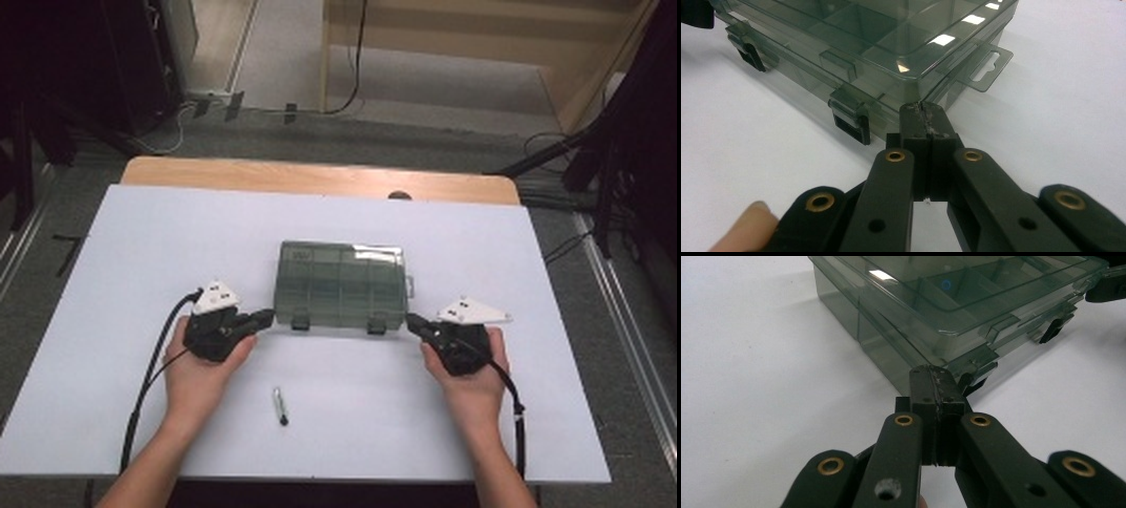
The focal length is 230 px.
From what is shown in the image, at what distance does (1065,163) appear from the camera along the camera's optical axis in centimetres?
13.3

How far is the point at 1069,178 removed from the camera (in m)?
0.128

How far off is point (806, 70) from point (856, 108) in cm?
5.2

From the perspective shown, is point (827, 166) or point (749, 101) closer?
point (827, 166)

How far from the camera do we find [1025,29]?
21.6 centimetres

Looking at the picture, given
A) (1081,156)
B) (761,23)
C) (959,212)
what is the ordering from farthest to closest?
1. (761,23)
2. (1081,156)
3. (959,212)

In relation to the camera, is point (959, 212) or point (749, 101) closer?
point (959, 212)

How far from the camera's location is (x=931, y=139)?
80 mm

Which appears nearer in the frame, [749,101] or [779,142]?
[779,142]

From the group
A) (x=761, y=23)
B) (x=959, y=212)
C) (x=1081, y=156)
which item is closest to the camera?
(x=959, y=212)

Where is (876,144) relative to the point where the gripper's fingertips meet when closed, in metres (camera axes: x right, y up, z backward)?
(-0.025, -0.005, -0.032)

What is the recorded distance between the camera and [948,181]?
0.082 metres

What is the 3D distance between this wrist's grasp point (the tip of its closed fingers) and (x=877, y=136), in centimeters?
4.2

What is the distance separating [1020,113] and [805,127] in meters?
0.147

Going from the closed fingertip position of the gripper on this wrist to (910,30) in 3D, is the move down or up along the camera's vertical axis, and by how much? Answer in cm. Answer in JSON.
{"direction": "up", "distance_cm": 6.9}

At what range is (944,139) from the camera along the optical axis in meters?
0.079

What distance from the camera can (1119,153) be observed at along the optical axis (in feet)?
0.447

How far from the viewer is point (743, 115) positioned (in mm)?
163

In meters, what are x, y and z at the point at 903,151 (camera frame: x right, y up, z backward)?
(0.000, -0.009, -0.076)

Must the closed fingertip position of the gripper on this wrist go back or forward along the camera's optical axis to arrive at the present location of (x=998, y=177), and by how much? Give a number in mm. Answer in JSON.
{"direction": "back", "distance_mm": 48}

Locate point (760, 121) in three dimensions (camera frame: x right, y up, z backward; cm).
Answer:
(-10.0, 0.3, -15.9)

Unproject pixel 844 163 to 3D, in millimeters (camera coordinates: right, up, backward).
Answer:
(-35, -23, -137)

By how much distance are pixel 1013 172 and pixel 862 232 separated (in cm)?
11.1

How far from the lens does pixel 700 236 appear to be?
116 mm

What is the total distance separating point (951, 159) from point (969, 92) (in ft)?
0.351

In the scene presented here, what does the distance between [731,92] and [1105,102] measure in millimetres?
278

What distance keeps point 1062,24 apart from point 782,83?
261mm
